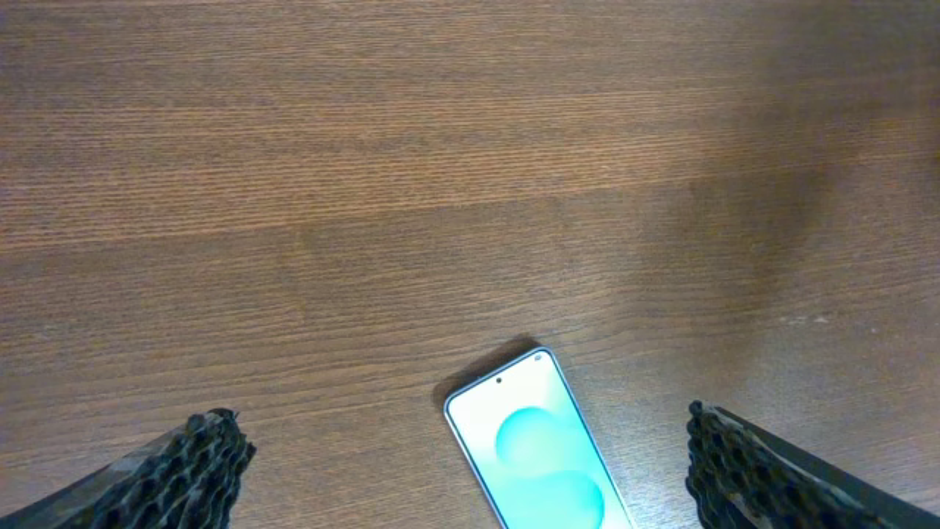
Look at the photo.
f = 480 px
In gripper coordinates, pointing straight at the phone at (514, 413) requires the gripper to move down.
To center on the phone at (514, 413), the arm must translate right.
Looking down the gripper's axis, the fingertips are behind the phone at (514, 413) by 13.6cm.
